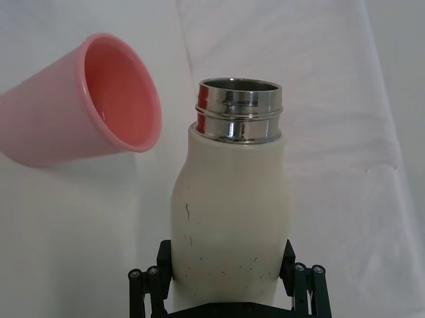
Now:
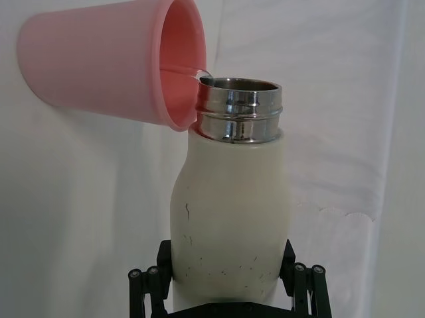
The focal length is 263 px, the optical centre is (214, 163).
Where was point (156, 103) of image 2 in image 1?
[104, 136]
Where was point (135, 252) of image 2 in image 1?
hidden
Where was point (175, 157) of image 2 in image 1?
[179, 172]
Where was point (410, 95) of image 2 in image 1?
[390, 31]
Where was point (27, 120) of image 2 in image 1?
[19, 186]
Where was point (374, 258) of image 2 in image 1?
[410, 205]
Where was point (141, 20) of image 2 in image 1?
[66, 73]
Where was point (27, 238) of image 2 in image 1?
[53, 284]
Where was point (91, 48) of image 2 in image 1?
[40, 109]
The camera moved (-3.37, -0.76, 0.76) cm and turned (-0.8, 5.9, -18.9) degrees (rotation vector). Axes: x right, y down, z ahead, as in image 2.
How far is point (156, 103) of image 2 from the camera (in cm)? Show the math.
In image 1: (104, 136)
Lens distortion: small
With the camera's turn undone = (104, 136) rotated by (0.8, -5.9, 18.9) degrees = (87, 90)
Disparity in x = 87 - 156 = -69 px
Pixels from centre = 87 - 214 = -127 px
Depth = (focal length * move right - pixels from centre * move ahead) / disparity = (263 * (-3.37) - (-127) * 0.76) / (-69) = (-886.31 - (-96.52)) / (-69) = -789.79 / (-69) = 11.4 cm
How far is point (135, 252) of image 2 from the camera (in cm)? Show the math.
In image 1: hidden, so can't triangulate
Estimated depth: about 27.4 cm
